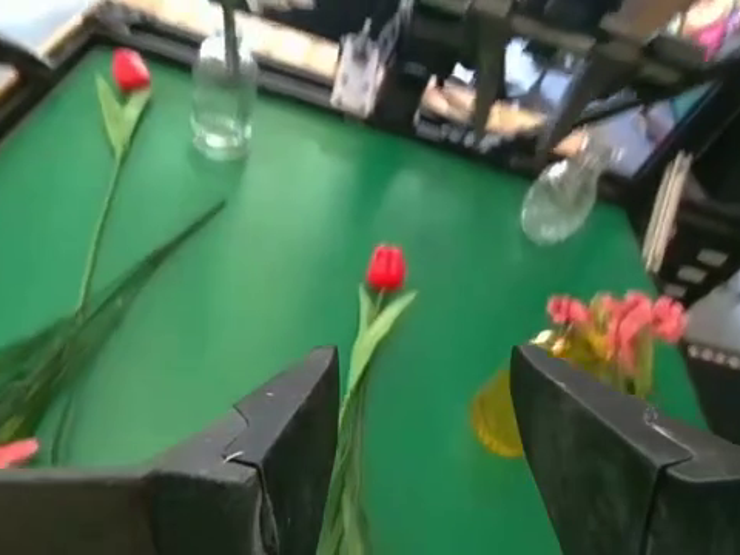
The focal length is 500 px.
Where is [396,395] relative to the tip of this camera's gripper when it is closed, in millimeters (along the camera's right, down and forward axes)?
(10, 78, 305)

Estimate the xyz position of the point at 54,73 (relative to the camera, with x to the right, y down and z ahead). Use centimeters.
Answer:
(-32.1, -20.8, 51.1)

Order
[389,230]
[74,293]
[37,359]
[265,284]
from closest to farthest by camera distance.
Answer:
1. [37,359]
2. [74,293]
3. [265,284]
4. [389,230]

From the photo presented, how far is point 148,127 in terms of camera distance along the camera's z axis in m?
0.525

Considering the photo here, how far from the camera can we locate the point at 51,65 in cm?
50.5

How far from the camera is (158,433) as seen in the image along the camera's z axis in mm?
341

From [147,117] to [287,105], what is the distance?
0.166m

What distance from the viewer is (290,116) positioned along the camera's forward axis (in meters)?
0.609

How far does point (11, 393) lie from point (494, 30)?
0.376m

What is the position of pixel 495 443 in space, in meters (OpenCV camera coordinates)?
(0.103, 0.136, 0.404)

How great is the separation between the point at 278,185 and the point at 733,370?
2.083 m

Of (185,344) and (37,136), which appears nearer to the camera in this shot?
(185,344)

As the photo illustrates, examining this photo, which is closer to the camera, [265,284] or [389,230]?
[265,284]

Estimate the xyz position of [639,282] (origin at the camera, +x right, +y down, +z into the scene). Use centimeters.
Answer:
(33.6, 0.7, 61.4)

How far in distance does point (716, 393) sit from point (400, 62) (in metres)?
1.842

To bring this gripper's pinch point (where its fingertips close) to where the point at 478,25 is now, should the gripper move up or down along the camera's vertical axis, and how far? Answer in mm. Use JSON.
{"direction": "up", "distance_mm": 172}

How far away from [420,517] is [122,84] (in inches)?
20.10

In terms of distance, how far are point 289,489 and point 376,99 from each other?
0.615 metres

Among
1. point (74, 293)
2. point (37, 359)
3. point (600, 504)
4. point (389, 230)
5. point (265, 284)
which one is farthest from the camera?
point (389, 230)

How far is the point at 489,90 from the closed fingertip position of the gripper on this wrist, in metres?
0.253

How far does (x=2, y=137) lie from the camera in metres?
0.457

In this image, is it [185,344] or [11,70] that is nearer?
[185,344]

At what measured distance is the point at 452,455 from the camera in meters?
0.396

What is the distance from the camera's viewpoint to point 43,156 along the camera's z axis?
18.08 inches

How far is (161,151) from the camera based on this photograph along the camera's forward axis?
1.668ft

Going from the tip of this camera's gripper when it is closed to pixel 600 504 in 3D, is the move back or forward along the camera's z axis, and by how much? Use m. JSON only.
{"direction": "back", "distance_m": 0.040}

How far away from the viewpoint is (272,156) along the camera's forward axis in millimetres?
554
